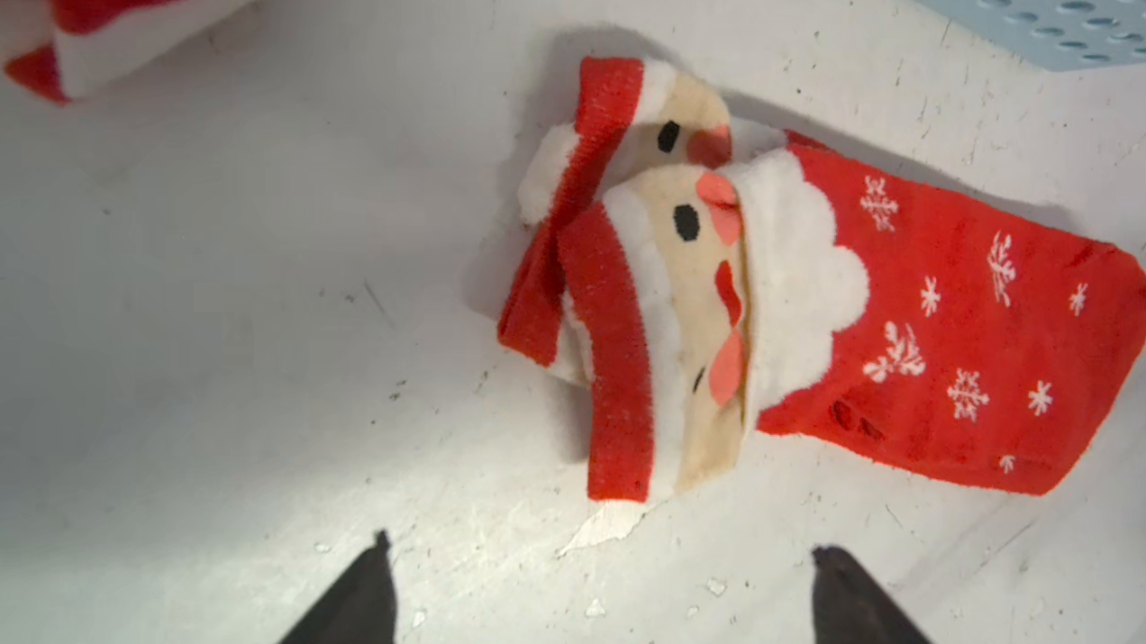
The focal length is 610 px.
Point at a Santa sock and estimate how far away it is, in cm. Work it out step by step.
Pixel: (947, 331)
Endpoints: (855, 161), (860, 452)
Apparent size = sqrt((860 - 855)^2 + (452 - 161)^2) = 291 px
True size ≈ 8.2 cm
Depth = focal length * true size / apparent size = 610 * 8.2 / 291 = 17.2 cm
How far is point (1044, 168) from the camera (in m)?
0.242
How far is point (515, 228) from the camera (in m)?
0.147
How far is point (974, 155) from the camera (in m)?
0.222
